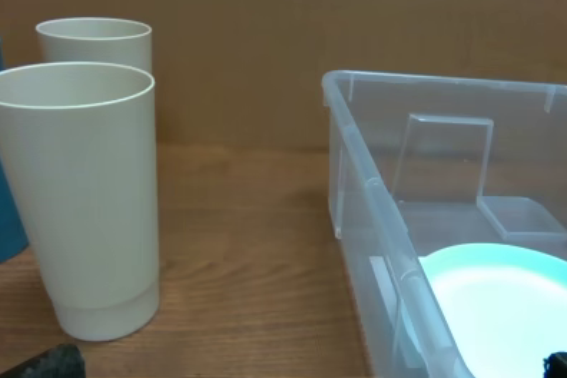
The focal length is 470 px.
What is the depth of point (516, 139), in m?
0.492
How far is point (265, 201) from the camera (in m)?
0.494
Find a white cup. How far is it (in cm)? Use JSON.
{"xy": [68, 109], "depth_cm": 22.3}
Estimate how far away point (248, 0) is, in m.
0.523
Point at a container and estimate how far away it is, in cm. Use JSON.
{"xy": [478, 161], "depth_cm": 49.6}
